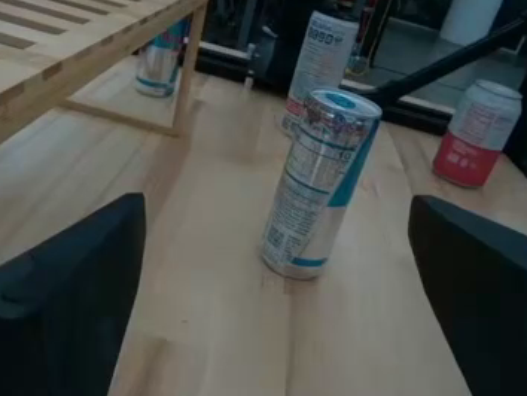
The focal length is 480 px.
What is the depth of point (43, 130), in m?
0.46
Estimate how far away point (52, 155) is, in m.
0.43
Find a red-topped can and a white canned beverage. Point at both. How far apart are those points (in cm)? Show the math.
Red-topped can: at (481, 125), depth ≈ 55.0 cm
White canned beverage: at (322, 58), depth ≈ 55.0 cm
Difference in the image plane ≈ 19.8 cm
Depth difference = 55.0 − 55.0 = 0.0 cm
Straight-line distance = √(difference in the image plane² + depth difference²) = √(19.8² + 0.0²) = 19.8 cm
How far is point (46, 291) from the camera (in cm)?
6.2
